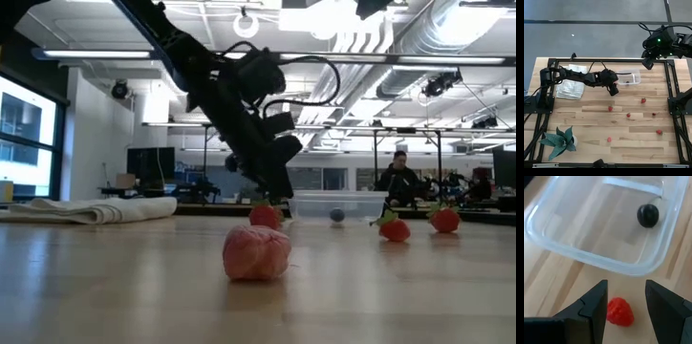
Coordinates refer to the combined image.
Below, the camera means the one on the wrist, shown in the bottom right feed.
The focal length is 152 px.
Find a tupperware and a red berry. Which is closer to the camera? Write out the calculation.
Tupperware: pixel (601, 262), depth ~ 16.5 cm
Red berry: pixel (619, 311), depth ~ 13.0 cm
Comparison: 13.0 < 16.5
Answer: red berry
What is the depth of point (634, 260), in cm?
16.4
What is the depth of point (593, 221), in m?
0.190
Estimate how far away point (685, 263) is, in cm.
15.7
